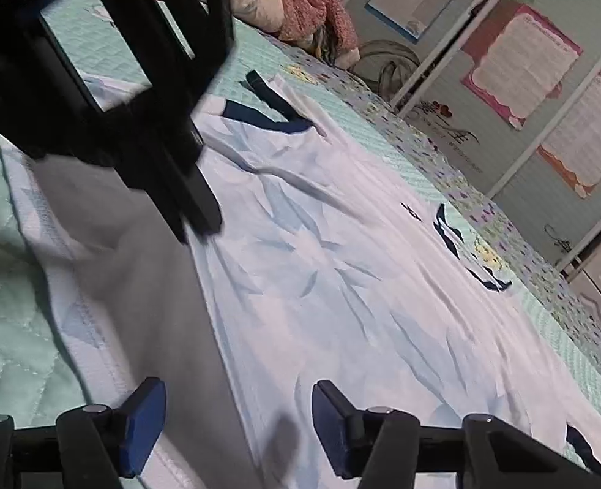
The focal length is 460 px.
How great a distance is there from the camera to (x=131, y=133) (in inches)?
5.45

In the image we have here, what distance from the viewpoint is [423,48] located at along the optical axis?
253.2cm

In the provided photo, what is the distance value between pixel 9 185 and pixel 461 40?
272.9cm

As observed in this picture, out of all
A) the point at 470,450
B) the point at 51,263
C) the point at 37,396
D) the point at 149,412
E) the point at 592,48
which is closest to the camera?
the point at 470,450

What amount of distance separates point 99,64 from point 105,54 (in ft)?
0.15

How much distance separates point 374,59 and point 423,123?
1.694 ft

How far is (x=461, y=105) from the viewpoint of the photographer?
2.45m

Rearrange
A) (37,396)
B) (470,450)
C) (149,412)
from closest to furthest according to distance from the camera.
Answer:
(470,450) → (149,412) → (37,396)

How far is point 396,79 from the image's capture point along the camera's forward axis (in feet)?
8.63

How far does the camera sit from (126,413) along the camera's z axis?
0.10 metres

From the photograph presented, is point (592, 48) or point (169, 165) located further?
point (592, 48)

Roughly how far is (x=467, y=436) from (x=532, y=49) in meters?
2.76

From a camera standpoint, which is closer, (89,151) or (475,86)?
(89,151)

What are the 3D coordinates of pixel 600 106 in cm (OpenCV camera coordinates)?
(169.2, -80.0, 207.0)

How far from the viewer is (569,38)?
2101 millimetres

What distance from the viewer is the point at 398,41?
259.6cm

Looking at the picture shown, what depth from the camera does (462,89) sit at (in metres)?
2.44

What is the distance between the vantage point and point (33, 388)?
15.5cm

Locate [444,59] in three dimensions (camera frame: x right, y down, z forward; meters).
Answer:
(0.871, -1.103, 2.476)

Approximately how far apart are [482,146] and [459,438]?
2.61 meters

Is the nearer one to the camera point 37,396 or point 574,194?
point 37,396

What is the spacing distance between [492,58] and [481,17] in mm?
270

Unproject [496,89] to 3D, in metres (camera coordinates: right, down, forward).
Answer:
(1.134, -0.894, 2.344)
